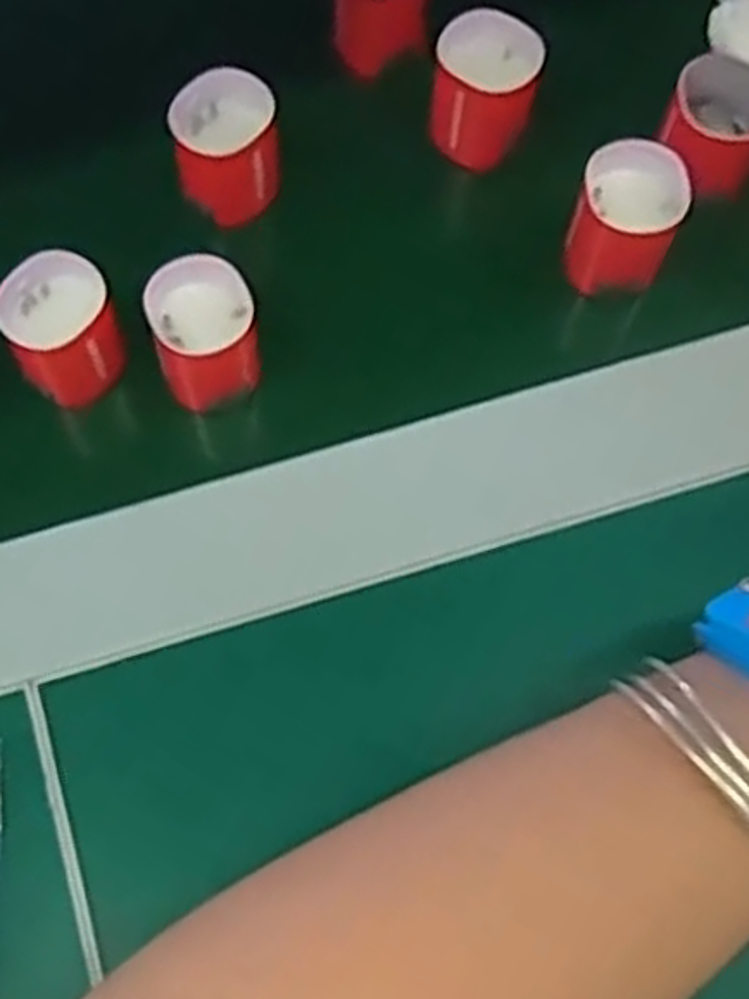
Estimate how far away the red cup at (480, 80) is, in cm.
34.6
